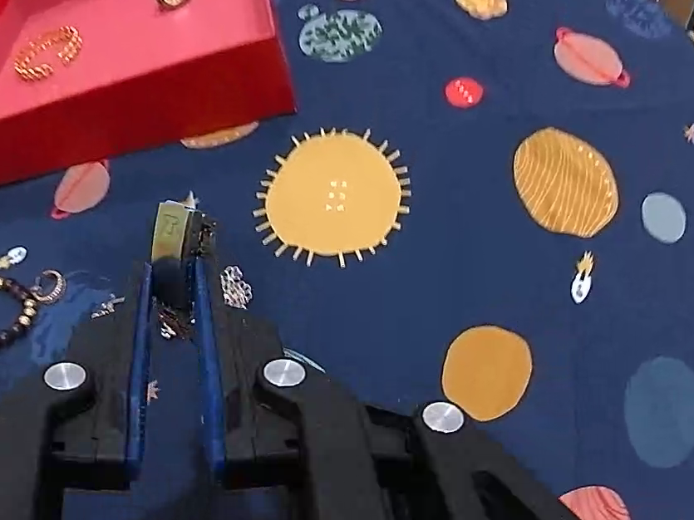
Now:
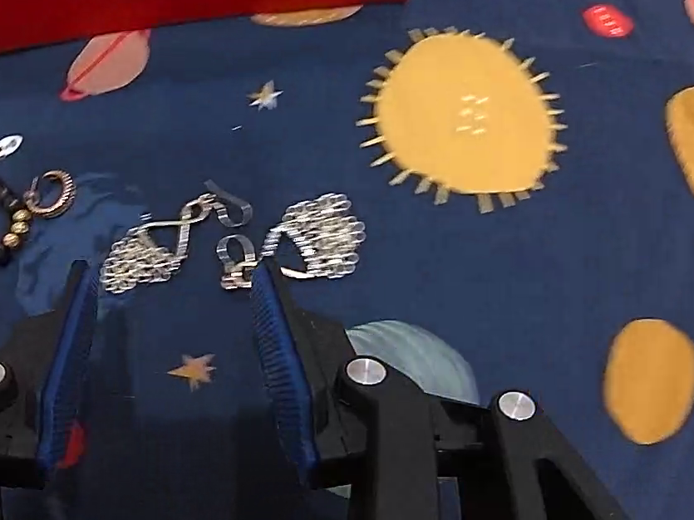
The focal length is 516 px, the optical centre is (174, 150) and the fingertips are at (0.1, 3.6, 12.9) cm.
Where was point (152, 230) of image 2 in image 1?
[117, 304]
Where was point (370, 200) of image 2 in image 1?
[260, 268]
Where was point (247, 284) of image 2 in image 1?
[178, 332]
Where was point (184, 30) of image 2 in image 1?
[133, 157]
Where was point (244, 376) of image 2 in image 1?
[179, 393]
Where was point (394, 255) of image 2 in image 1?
[275, 304]
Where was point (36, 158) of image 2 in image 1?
[37, 262]
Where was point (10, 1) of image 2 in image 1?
[5, 148]
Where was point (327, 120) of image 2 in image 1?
[230, 216]
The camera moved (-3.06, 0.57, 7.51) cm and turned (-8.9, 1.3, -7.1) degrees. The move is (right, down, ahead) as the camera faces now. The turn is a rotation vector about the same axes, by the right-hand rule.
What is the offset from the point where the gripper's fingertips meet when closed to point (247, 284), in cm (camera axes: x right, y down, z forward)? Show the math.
Same point in image 1: (178, 332)
Lens distortion: small
Without the rotation = (178, 332) rotated by (8.9, -1.3, 7.1) degrees = (150, 245)
Shift in x = 150 - 247 = -97 px
Pixels from centre = 150 - 174 = -24 px
Depth = (focal length × move right - pixels from centre × move ahead) / shift = (516 × (-3.06) - (-24) × 7.51) / (-97) = (-1578.96 - (-180.24)) / (-97) = -1398.72 / (-97) = 14.4 cm
Right of the camera = (x - centre x) × depth / focal length = (247 - 174) × 14.4 / 516 = 2.0 cm
Down from the camera = (y - centre y) × depth / focal length = (284 - 150) × 14.4 / 516 = 3.7 cm
Offset = (right, down, depth) - fingertips = (2.0, 3.7, 14.4) - (0.1, 3.6, 12.9) = (1.9, 0.1, 1.5) cm
Between the fingers? maybe
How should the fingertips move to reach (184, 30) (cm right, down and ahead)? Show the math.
Same point in image 1: (133, 157)
Lens distortion: small
Without the rotation = (133, 157) rotated by (8.9, -1.3, 7.1) degrees = (125, 71)
Shift in x = 125 - 184 = -59 px
Pixels from centre = 125 - 174 = -49 px
Depth = (focal length × move right - pixels from centre × move ahead) / shift = (516 × (-3.06) - (-49) × 7.51) / (-59) = (-1578.96 - (-367.99)) / (-59) = -1210.97 / (-59) = 20.5 cm
Right of the camera = (x - centre x) × depth / focal length = (184 - 174) × 20.5 / 516 = 0.4 cm
Down from the camera = (y - centre y) × depth / focal length = (30 - 150) × 20.5 / 516 = -4.8 cm
Offset = (right, down, depth) - fingertips = (0.4, -4.8, 20.5) - (0.1, 3.6, 12.9) = (0.3, -8.4, 7.6) cm
Between the fingers? no
